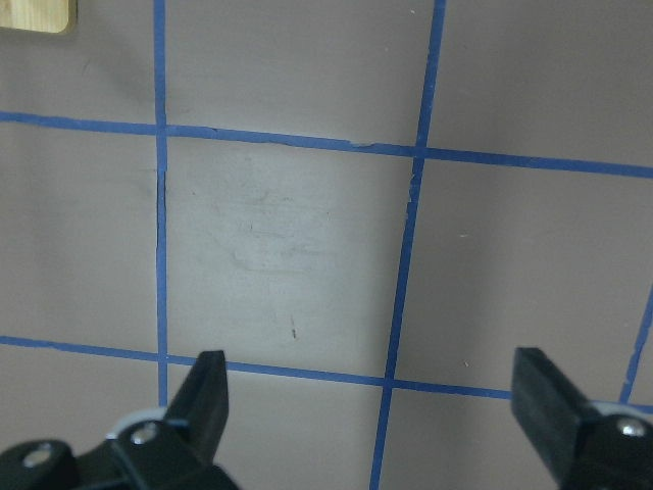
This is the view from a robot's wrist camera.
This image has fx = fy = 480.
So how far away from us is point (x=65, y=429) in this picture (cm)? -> It's 53 cm away.
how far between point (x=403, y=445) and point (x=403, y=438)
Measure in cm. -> approx 1 cm
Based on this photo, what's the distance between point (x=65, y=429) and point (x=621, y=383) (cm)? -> 60 cm
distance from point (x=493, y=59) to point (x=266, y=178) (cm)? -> approx 22 cm
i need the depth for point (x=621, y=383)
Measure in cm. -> Roughly 48 cm.
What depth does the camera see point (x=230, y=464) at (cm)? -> Around 53 cm.
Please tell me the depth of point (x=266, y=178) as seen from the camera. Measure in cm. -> I'd estimate 45 cm.
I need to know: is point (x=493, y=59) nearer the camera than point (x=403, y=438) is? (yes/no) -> yes
